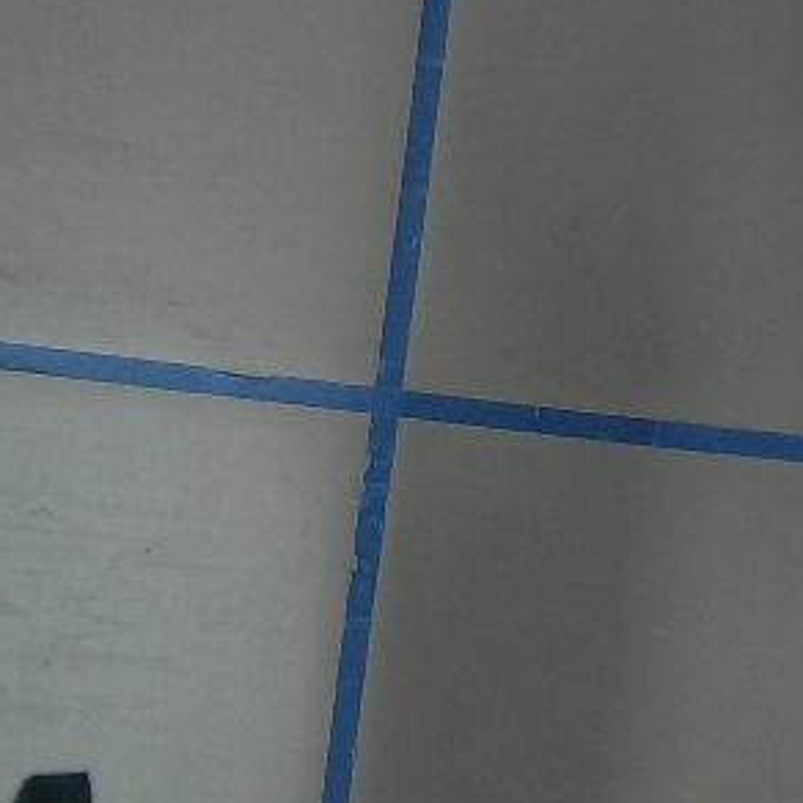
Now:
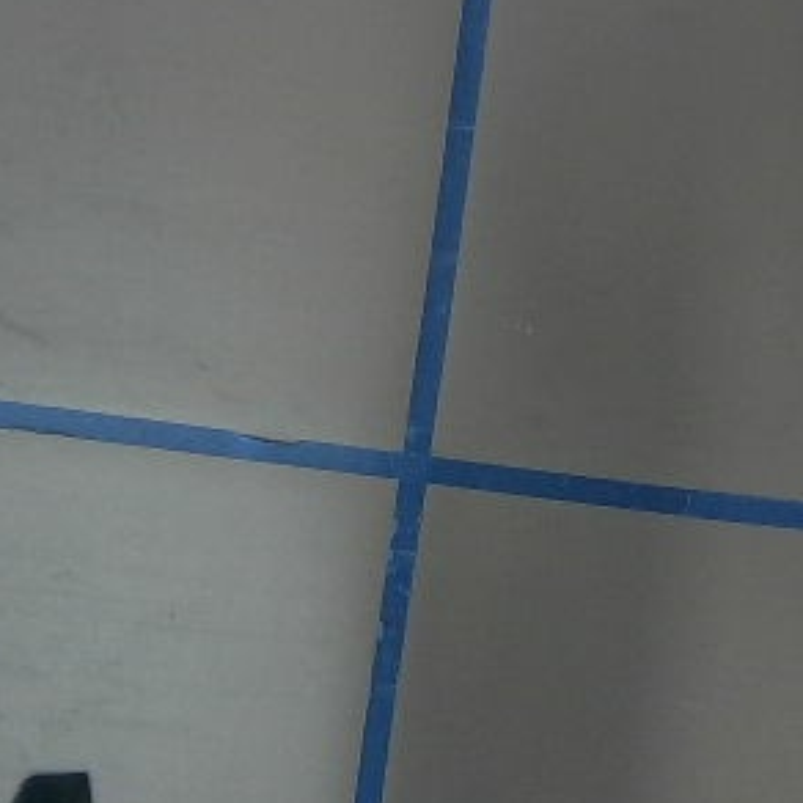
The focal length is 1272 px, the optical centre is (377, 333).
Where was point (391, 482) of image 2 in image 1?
[364, 416]
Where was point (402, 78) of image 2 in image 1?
[371, 13]
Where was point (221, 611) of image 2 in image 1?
[196, 546]
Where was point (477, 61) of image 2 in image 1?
out of view
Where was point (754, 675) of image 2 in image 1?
[723, 603]
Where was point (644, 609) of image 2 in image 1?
[615, 539]
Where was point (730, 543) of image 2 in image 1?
[698, 473]
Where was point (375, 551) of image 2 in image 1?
[348, 485]
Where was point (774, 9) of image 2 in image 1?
out of view
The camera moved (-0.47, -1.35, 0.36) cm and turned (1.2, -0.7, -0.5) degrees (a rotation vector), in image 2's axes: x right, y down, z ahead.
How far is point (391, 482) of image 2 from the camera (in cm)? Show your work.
Same point in image 1: (364, 416)
Lens distortion: small
Without the rotation = (364, 416) rotated by (-1.2, 0.7, 0.5) degrees = (379, 443)
Parallax in y = 443 − 482 = -39 px
Pixels from centre = 443 − 333 = 110 px
Depth = (focal length × move down − pixels from centre × move ahead) / parallax = (1272 × (-1.35) − 110 × 0.36) / (-39) = (-1717.2 − 39.6) / (-39) = -1756.8 / (-39) = 45.0 cm
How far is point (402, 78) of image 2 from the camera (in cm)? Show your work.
Same point in image 1: (371, 13)
Lens distortion: small
Without the rotation = (371, 13) rotated by (-1.2, 0.7, 0.5) degrees = (389, 41)
Parallax in y = 41 − 78 = -37 px
Pixels from centre = 41 − 333 = -292 px
Depth = (focal length × move down − pixels from centre × move ahead) / parallax = (1272 × (-1.35) − (-292) × 0.36) / (-37) = (-1717.2 − (-105.12)) / (-37) = -1612.08 / (-37) = 43.6 cm
